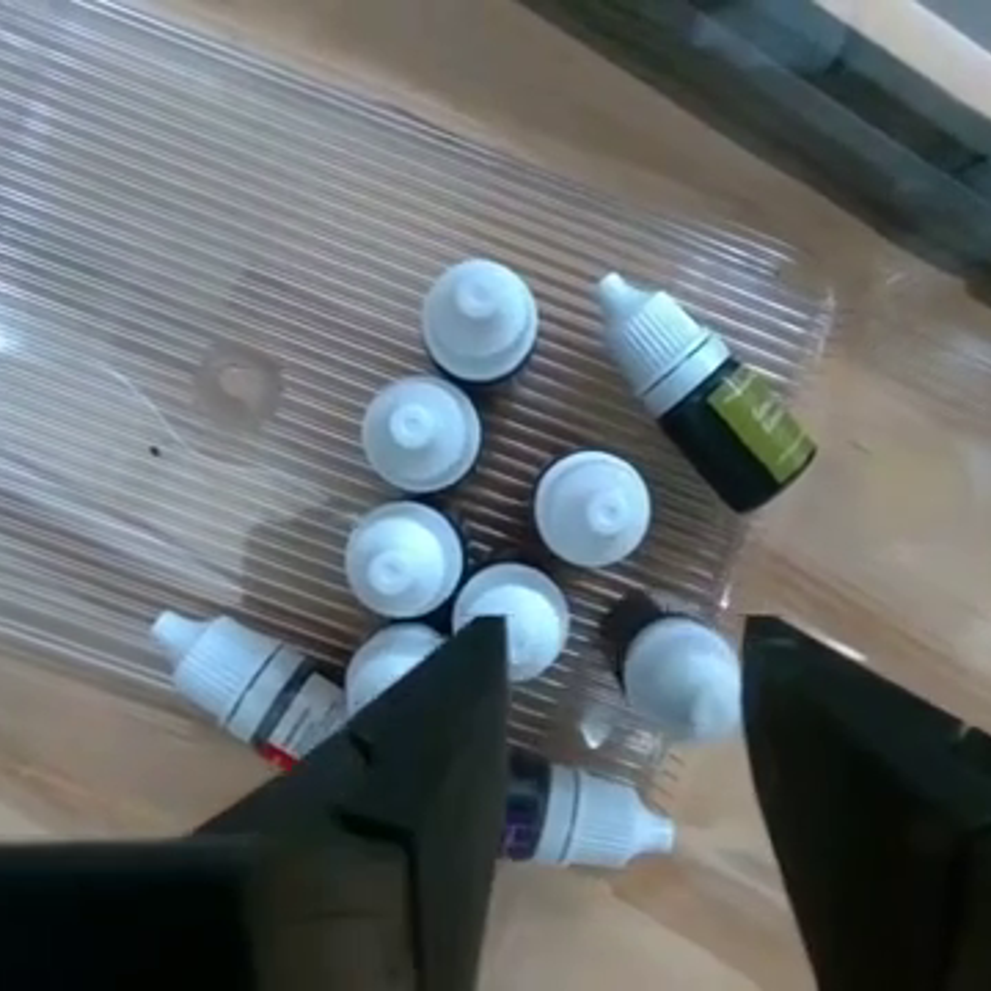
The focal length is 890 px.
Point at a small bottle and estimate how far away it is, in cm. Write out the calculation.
Pixel: (708, 397)
Edges: (606, 276), (783, 488)
Size in the image = sqrt((783 - 606)^2 + (488 - 276)^2) = 276 px
Actual size ≈ 4.6 cm
Depth = focal length * actual size / size in the image = 890 * 4.6 / 276 = 14.8 cm
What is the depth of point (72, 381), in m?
0.17
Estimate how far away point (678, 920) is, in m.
0.17
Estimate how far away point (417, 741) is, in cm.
7.2
